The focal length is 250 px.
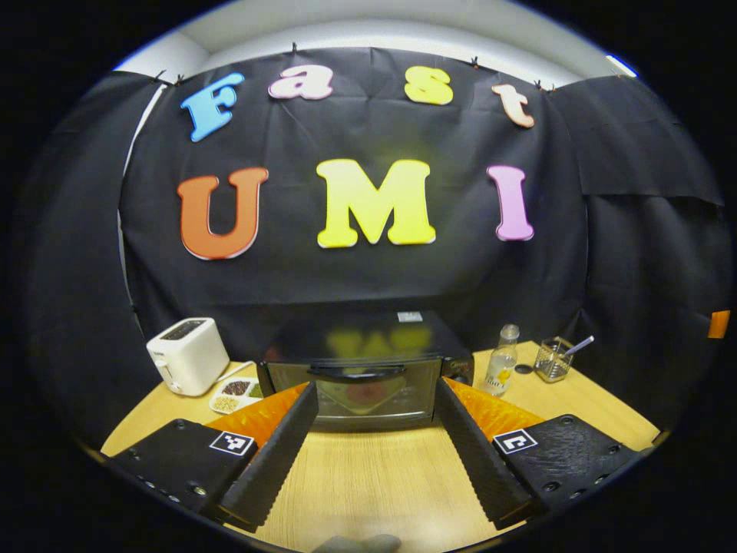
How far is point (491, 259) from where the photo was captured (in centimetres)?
67.9

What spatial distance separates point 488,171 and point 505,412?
2.577 feet

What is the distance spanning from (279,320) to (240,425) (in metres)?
0.579

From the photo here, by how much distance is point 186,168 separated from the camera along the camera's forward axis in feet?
1.747

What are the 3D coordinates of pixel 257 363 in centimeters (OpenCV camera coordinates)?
(-16.0, 14.0, 30.6)

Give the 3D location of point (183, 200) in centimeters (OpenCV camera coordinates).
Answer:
(-55.2, -26.0, 54.3)

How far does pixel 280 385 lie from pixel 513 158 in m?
0.943

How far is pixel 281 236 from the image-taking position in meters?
0.617

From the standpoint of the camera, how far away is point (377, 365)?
303mm

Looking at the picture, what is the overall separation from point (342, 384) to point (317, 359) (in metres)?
0.056

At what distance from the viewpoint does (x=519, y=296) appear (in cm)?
69.9

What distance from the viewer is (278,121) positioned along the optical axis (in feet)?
1.869

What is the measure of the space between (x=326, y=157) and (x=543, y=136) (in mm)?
826

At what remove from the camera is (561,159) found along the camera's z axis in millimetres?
634

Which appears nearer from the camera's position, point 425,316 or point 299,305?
point 425,316

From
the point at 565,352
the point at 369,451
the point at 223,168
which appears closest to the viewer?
the point at 369,451

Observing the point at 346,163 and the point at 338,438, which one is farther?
the point at 346,163

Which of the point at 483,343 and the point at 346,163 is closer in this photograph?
the point at 346,163

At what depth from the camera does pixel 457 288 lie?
2.223 ft

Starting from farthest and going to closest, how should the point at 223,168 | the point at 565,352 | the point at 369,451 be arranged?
the point at 223,168
the point at 565,352
the point at 369,451

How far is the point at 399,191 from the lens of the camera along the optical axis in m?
0.648

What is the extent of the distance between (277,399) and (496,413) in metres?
0.115

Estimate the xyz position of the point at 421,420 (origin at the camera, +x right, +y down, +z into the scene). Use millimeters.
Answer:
(87, 275, 339)
